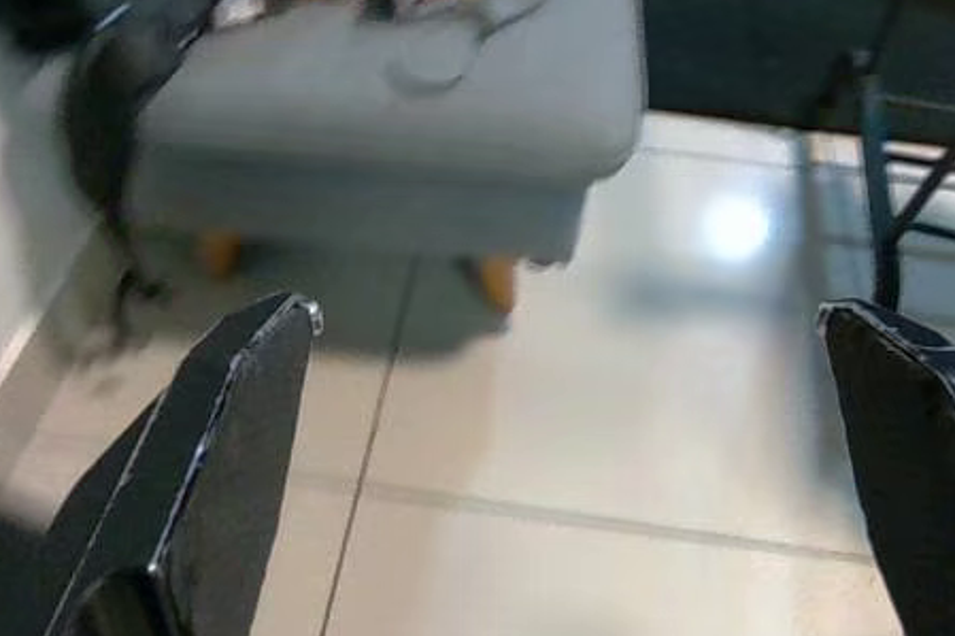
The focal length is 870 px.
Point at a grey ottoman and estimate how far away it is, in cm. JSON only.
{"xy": [524, 126], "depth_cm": 72.6}
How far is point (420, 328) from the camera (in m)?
0.980
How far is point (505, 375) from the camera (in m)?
0.948
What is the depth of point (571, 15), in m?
0.811
